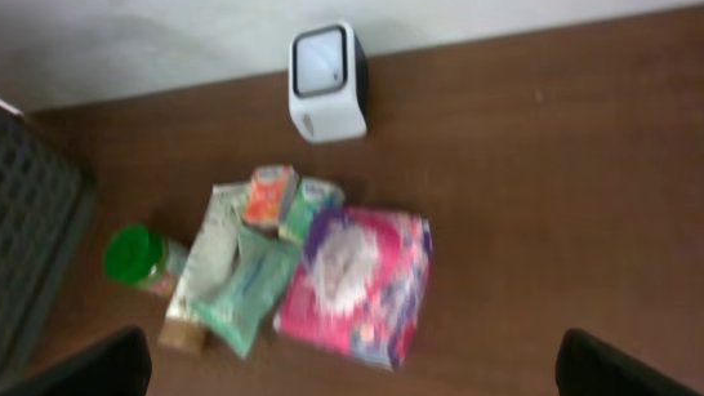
Of the point at x=187, y=103 and the point at x=302, y=45, which one is farther from the camera?
the point at x=187, y=103
Please verify whether the lens is less than 20 cm from the point at x=484, y=146.
no
How far does the camera sit from the point at x=192, y=29, in centimetres? A rough figure will do.
approx. 61 cm
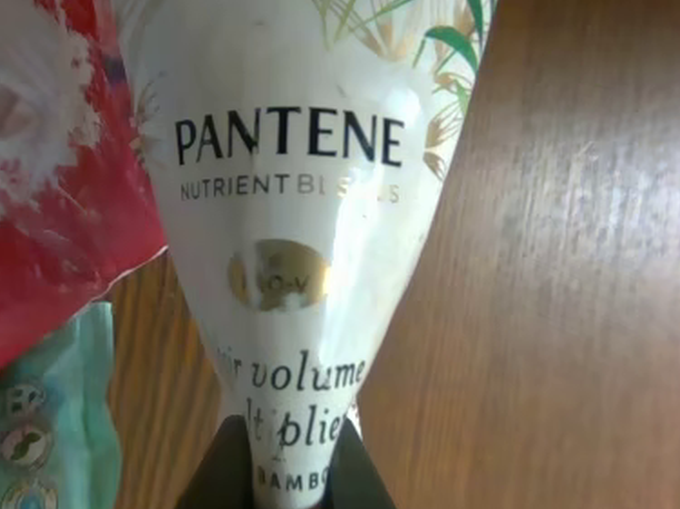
Of the point at x=173, y=198 and the point at x=78, y=136, which one is farther from the camera?
the point at x=78, y=136
Please verify whether the lens is less than 18 cm from the point at x=107, y=178.
yes
How far does the camera sit from the point at x=584, y=290, in centimetres? A rough figure will do.
approx. 24 cm
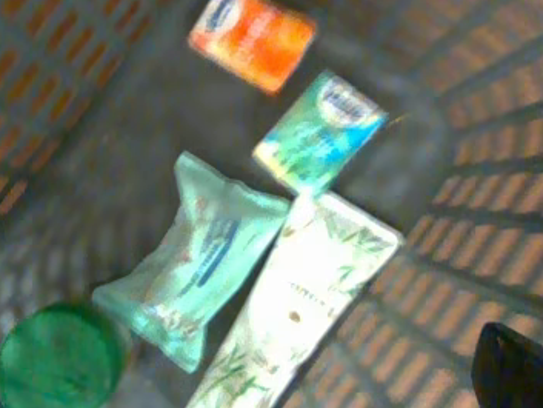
Please verify whether the lens is less than 30 cm from the point at x=286, y=190.
no
How far does the camera sit from the point at x=371, y=79, in centimetres? A rough figure will do.
approx. 36 cm
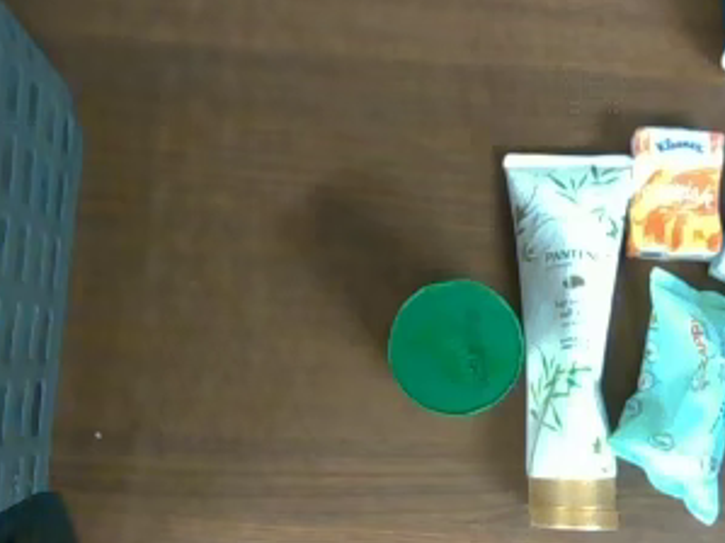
Please verify whether the lens is less than 28 cm from the point at x=714, y=42.
no
How far does the camera sit from the point at x=173, y=265, in centimetres? A rough figure will do.
approx. 48 cm
